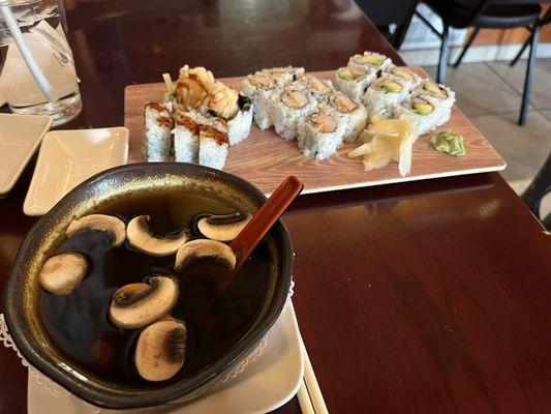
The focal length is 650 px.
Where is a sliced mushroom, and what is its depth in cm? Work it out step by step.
Pixel: (143, 302)
Edges: (110, 318), (177, 286)
Size in pixels = √((177 - 110)² + (318 - 286)²) = 74 px
True size ≈ 4.0 cm
Distance = focal length · true size / size in pixels = 650 · 4.0 / 74 = 35.1 cm
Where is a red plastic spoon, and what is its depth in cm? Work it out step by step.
Pixel: (263, 223)
Edges: (218, 293), (296, 177)
Size in pixels = √((296 - 218)² + (293 - 177)²) = 140 px
True size ≈ 7.8 cm
Distance = focal length · true size / size in pixels = 650 · 7.8 / 140 = 36.2 cm
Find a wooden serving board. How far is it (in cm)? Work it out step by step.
Pixel: (332, 170)
Edges: (130, 132), (502, 167)
Size in pixels = √((502 - 130)² + (167 - 132)²) = 374 px
True size ≈ 30.9 cm
Distance = focal length · true size / size in pixels = 650 · 30.9 / 374 = 53.7 cm
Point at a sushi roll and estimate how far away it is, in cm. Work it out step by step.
Pixel: (231, 111)
Edges: (216, 83), (246, 137)
Size in pixels = √((246 - 216)² + (137 - 83)²) = 62 px
True size ≈ 5.1 cm
Distance = focal length · true size / size in pixels = 650 · 5.1 / 62 = 53.5 cm
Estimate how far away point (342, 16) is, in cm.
73.8
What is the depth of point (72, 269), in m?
0.352
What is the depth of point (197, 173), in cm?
38.2
